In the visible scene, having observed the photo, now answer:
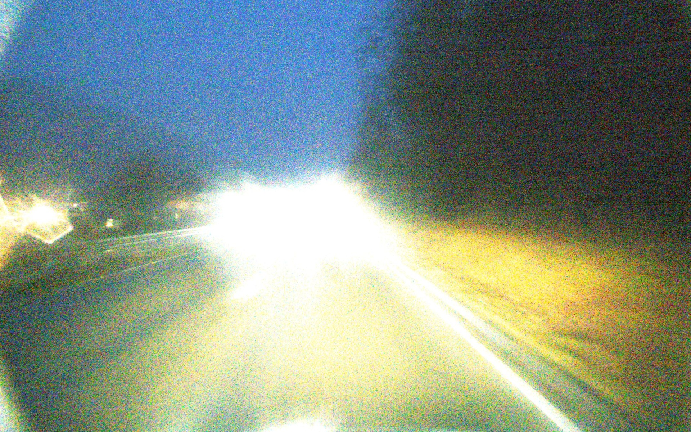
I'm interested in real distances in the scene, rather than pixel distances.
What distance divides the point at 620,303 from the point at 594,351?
2.17 m

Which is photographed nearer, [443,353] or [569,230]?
[443,353]

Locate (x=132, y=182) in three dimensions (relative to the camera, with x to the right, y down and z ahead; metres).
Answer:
(-20.62, -2.69, 54.88)

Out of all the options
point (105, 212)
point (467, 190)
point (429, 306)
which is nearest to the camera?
point (429, 306)

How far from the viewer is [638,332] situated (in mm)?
6987

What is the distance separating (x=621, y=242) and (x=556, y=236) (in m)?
2.83

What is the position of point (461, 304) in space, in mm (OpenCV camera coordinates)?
(1818, 1452, 9597)

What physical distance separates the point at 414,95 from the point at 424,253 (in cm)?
976

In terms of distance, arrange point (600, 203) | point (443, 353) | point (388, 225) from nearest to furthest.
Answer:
point (443, 353), point (600, 203), point (388, 225)

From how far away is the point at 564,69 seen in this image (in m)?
17.9

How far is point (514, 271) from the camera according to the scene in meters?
12.3

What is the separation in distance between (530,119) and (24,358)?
1739cm

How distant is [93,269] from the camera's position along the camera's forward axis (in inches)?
591

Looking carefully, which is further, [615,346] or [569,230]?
[569,230]

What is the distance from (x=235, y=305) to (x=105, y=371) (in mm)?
4124

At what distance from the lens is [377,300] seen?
1028cm

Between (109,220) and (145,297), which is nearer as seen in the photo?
(145,297)

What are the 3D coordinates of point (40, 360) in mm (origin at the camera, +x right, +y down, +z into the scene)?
(-3165, 1440, 5915)

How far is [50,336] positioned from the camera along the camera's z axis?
23.0 feet

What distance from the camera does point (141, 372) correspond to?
221 inches

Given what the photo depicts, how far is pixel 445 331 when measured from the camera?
764 cm

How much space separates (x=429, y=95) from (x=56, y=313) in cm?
2185

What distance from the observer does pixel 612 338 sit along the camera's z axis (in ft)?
23.4
